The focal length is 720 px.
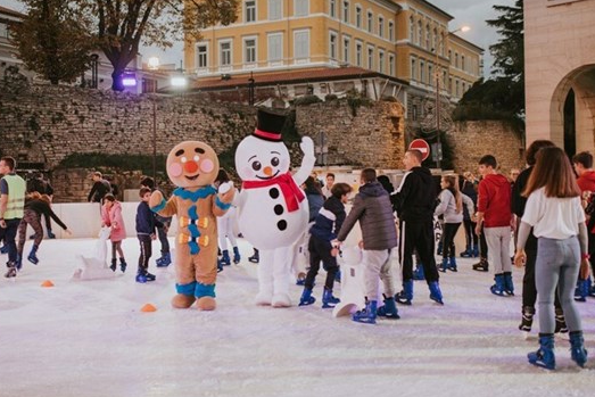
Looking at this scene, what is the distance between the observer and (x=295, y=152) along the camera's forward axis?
36.6 metres

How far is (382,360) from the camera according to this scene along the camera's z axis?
5.75 m

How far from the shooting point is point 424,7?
66.7m

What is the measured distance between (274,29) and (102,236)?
4443 centimetres

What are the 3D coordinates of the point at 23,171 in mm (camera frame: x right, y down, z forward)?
(-10123, -1004, 26089)

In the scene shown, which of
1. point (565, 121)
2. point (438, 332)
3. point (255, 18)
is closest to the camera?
point (438, 332)

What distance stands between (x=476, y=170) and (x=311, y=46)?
62.2 ft

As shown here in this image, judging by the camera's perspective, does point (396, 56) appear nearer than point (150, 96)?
No

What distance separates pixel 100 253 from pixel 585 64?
11.4 meters

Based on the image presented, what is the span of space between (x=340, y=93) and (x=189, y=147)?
36.8 metres

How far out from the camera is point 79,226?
1972 centimetres

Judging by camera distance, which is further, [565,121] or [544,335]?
[565,121]

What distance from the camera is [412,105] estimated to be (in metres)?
52.6

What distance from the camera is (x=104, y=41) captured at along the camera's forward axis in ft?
98.2

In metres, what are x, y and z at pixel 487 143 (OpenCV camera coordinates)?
(10.33, -2.98, 39.33)

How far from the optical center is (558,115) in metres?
17.0

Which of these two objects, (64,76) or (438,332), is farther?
(64,76)

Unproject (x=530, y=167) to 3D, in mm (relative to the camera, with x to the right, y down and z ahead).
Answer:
(2141, -285, 6665)

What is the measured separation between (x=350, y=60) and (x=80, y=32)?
29384mm

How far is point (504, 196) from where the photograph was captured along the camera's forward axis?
9339 millimetres

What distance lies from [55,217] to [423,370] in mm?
9223

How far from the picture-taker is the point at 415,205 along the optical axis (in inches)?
331

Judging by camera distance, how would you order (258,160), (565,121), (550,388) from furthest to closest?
(565,121) > (258,160) > (550,388)
